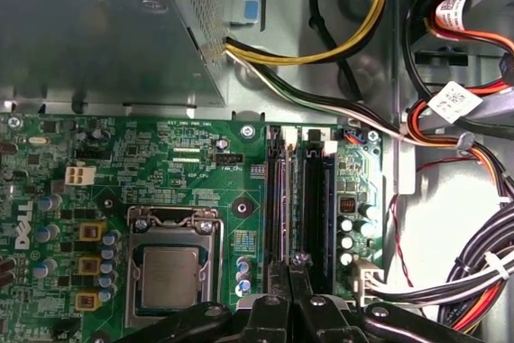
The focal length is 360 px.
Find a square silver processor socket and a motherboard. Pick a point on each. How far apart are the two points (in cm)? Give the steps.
Square silver processor socket: at (169, 273), depth ≈ 19.3 cm
Motherboard: at (119, 222), depth ≈ 19.9 cm
Gap across the image ≈ 4.0 cm
Depth gap = 19.9 - 19.3 = 0.6 cm
Total distance = √(gap across the image² + depth gap²) = √(4.0² + 0.6²) = 4.0 cm
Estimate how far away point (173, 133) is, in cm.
20.6
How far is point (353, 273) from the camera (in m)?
0.188
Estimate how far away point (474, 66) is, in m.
0.219
